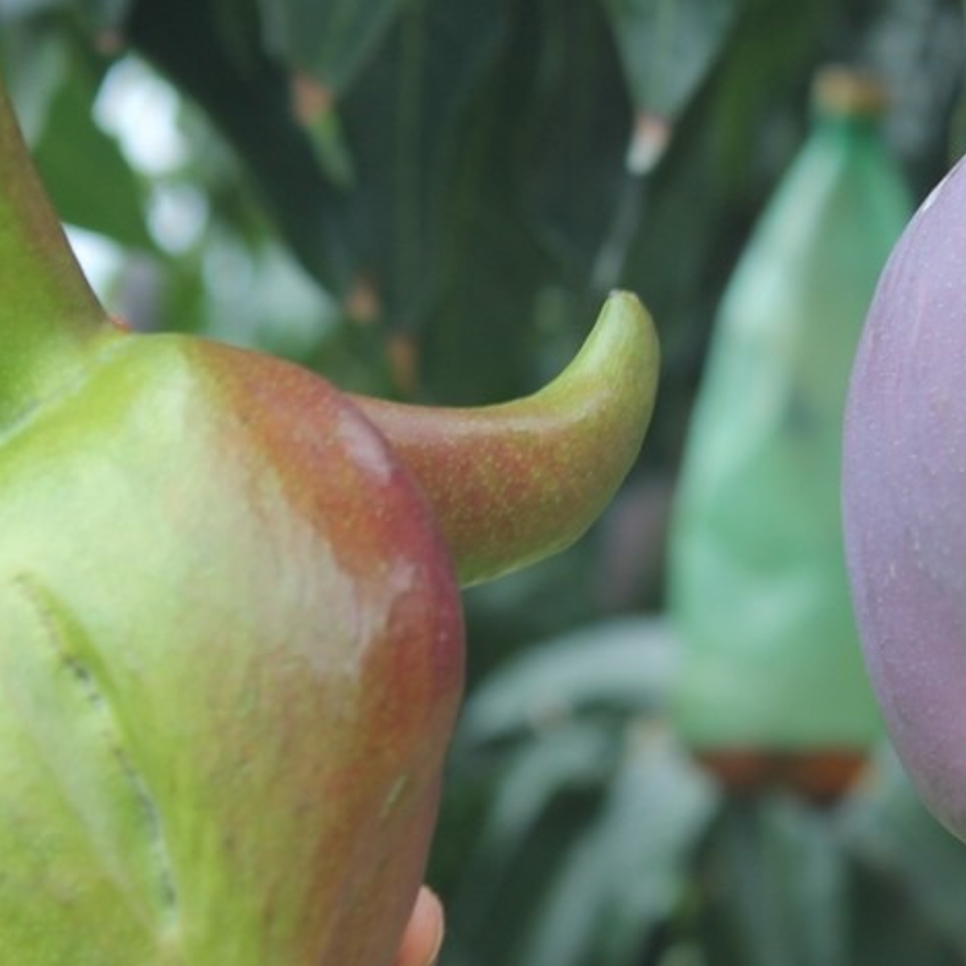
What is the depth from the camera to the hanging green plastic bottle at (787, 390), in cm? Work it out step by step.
Edge pixels: (838, 67), (792, 791)
Real span parallel to the image plane ~ 31.8 cm
Span in the image = sqrt((838 - 792)**2 + (791 - 67)**2) = 725 px
Focal length ~ 2700 px
Depth = focal length * real span / span in the image = 2700 * 31.8 / 725 = 118.4 cm
